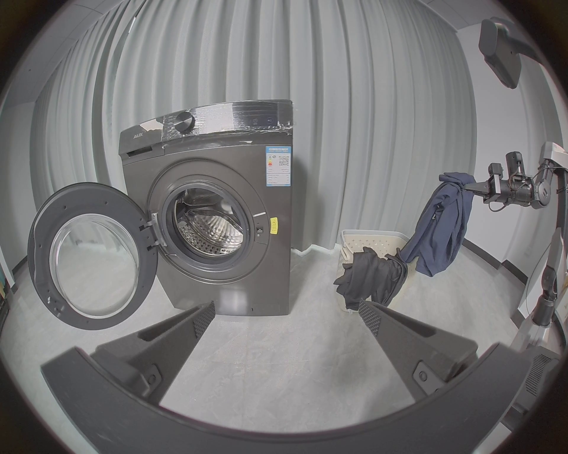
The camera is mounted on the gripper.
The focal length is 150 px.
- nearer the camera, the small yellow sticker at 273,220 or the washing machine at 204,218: the small yellow sticker
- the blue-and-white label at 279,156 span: 10.9cm
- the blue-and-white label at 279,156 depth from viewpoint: 39.3cm
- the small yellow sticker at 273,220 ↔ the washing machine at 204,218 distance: 50.5cm
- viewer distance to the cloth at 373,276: 51.6cm
